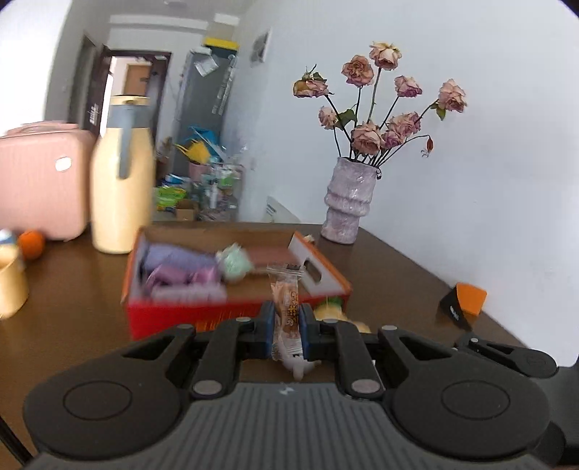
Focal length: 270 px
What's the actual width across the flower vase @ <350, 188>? About 13.0 centimetres.
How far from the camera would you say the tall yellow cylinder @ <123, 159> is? Somewhere near 38.6 centimetres.
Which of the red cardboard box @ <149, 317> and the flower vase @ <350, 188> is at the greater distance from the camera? Farther: the flower vase
